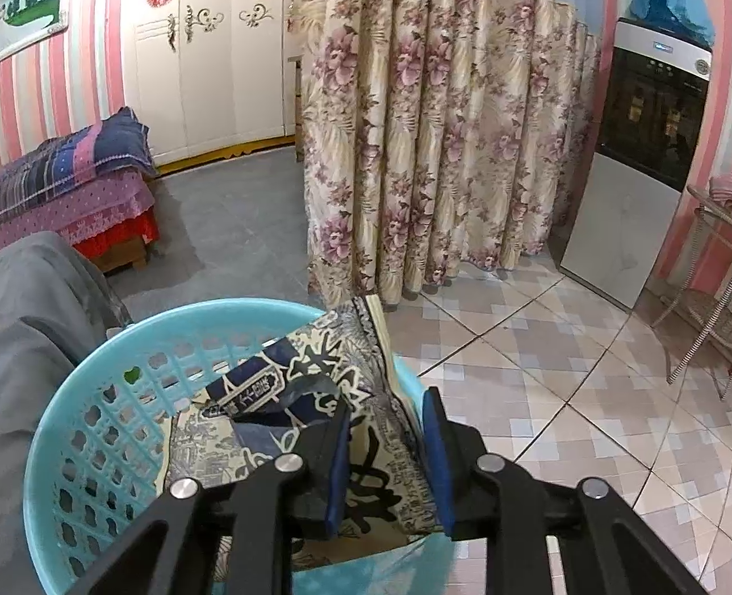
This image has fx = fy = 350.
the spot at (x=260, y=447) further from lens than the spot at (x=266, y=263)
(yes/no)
no
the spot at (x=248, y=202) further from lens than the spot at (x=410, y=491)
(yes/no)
yes
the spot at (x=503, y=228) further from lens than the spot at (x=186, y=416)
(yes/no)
yes
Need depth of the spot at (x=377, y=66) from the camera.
about 58.0 cm
